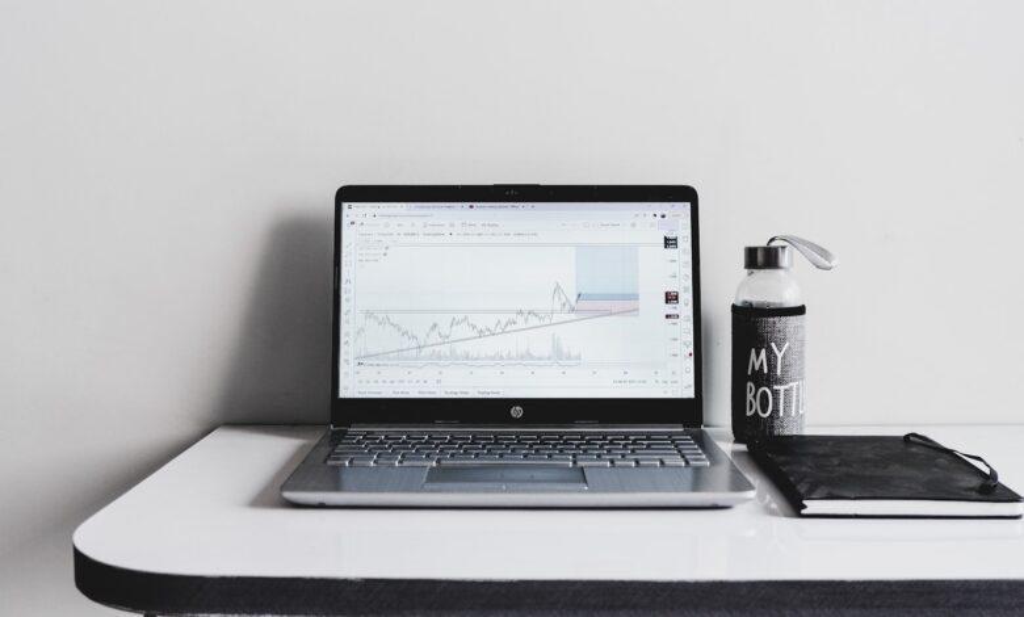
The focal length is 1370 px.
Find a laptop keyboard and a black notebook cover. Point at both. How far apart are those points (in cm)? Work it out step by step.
Laptop keyboard: pixel (516, 449), depth: about 110.1 cm
Black notebook cover: pixel (878, 479), depth: about 102.6 cm
Offset in the image plane: about 27.2 cm
Depth offset = 110.1 - 102.6 = 7.5 cm
Distance = sqrt(offset in the image plane^2 + depth offset^2) = sqrt(27.2^2 + 7.5^2) = 28.2 cm
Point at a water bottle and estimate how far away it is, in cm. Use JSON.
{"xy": [769, 340], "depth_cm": 115.7}
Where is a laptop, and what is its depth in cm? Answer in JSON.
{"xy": [517, 351], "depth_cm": 119.5}
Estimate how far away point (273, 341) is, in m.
1.264
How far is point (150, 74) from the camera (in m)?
1.239
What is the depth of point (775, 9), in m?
1.231
